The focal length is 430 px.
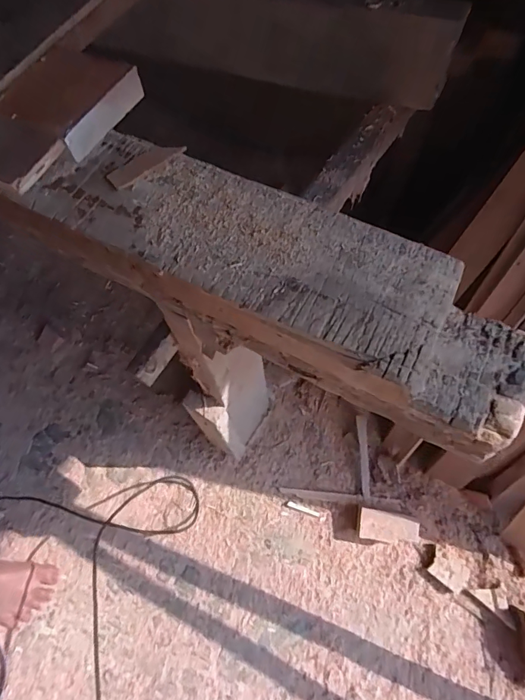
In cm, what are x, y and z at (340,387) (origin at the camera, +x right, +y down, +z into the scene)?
(7.2, 3.3, 41.8)

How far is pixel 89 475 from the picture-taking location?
97.6 centimetres

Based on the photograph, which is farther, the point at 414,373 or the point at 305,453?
the point at 305,453

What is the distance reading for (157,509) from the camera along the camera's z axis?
0.951 m

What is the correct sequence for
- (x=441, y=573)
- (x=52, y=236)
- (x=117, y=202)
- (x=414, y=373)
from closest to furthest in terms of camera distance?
(x=414, y=373), (x=117, y=202), (x=52, y=236), (x=441, y=573)

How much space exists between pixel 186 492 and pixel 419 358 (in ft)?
2.466

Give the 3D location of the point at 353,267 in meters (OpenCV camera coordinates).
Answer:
(0.076, -0.071, 0.367)

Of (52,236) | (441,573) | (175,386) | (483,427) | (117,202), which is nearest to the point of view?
(483,427)

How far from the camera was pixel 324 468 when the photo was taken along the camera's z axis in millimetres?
969

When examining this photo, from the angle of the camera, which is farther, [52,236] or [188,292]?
[52,236]

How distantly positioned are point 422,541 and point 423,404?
670 millimetres

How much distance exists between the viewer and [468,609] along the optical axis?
881 mm

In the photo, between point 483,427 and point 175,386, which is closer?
point 483,427

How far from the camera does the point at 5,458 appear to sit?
999 millimetres

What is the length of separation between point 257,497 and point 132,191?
2.384 feet

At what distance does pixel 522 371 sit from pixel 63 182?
464 mm

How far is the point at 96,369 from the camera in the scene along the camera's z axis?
3.484 ft

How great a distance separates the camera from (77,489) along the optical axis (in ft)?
3.162

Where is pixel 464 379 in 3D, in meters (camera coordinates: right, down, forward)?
(0.167, 0.022, 0.378)

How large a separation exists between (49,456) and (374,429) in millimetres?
746

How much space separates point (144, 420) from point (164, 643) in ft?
1.393

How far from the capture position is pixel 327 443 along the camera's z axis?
0.990 metres

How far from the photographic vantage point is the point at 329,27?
571 millimetres
